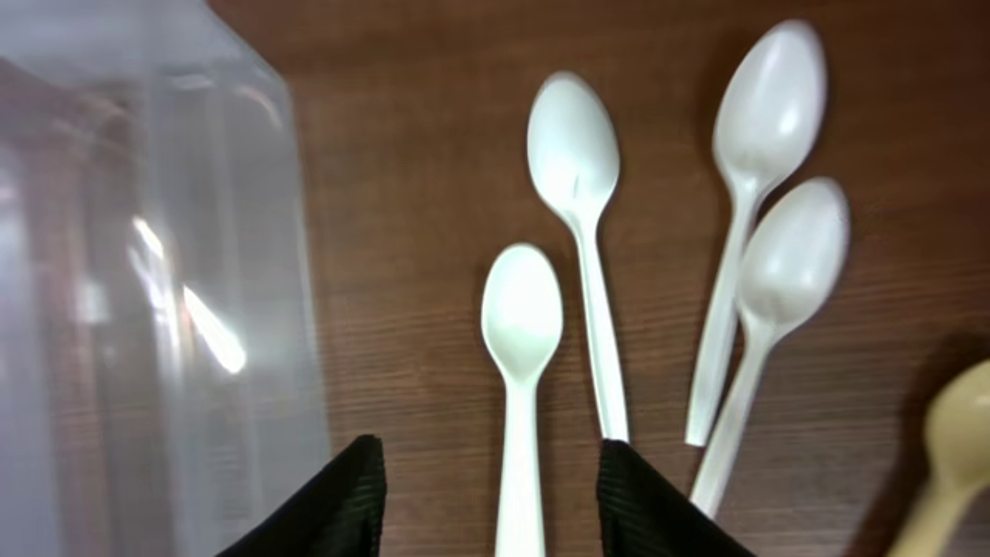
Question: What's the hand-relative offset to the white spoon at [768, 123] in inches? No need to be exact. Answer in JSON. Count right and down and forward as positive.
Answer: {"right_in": 4, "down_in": -2, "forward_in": 5}

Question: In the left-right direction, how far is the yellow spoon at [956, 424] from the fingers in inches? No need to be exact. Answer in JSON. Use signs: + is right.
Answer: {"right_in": 7}

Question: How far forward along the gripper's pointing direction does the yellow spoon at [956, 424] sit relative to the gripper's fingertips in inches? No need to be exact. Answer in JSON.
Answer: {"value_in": 3}

